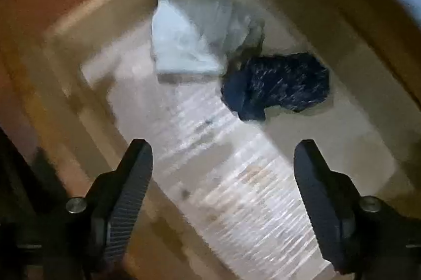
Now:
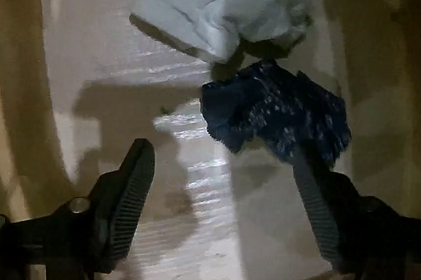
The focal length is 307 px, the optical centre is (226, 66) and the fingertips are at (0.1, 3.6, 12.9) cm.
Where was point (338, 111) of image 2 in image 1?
[308, 59]
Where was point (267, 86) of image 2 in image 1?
[254, 65]
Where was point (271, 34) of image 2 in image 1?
[240, 41]
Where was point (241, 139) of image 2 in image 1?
[260, 107]
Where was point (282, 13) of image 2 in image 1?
[238, 26]
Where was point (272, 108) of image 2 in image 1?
[262, 74]
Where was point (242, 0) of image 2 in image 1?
[213, 31]
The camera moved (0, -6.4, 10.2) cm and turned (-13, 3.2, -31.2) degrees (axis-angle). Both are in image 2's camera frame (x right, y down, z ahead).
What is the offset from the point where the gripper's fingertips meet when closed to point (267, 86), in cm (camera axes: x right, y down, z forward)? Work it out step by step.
Same point in image 1: (254, 65)
Lens distortion: small
Corrected for the turn = (254, 65) rotated by (13, -3.2, 31.2) degrees = (253, 8)
Disparity in y = 8 - 86 = -78 px
Pixels from centre = 8 - 66 = -58 px
Depth = (focal length · move down - pixels from centre · move ahead) / disparity = (307 · (-6.4) - (-58) · 10.2) / (-78) = (-1964.8 - (-591.6)) / (-78) = -1373.2 / (-78) = 17.6 cm
Right of the camera = (x - centre x) · depth / focal length = (267 - 226) · 17.6 / 307 = 2.4 cm
Down from the camera = (y - centre y) · depth / focal length = (86 - 66) · 17.6 / 307 = 1.1 cm
Offset = (right, down, depth) - fingertips = (2.4, 1.1, 17.6) - (0.1, 3.6, 12.9) = (2.3, -2.5, 4.7) cm
Between the fingers? no
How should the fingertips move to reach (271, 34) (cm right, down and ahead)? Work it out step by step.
Same point in image 1: (240, 41)
Lens distortion: small
Corrected for the turn = (240, 41) rotated by (13, -3.2, 31.2) degrees = (254, -21)
Disparity in y = -21 - 34 = -55 px
Pixels from centre = -21 - 66 = -87 px
Depth = (focal length · move down - pixels from centre · move ahead) / disparity = (307 · (-6.4) - (-87) · 10.2) / (-55) = (-1964.8 - (-887.4)) / (-55) = -1077.4 / (-55) = 19.6 cm
Right of the camera = (x - centre x) · depth / focal length = (271 - 226) · 19.6 / 307 = 2.9 cm
Down from the camera = (y - centre y) · depth / focal length = (34 - 66) · 19.6 / 307 = -2.0 cm
Offset = (right, down, depth) - fingertips = (2.9, -2.0, 19.6) - (0.1, 3.6, 12.9) = (2.8, -5.6, 6.7) cm
Between the fingers? no
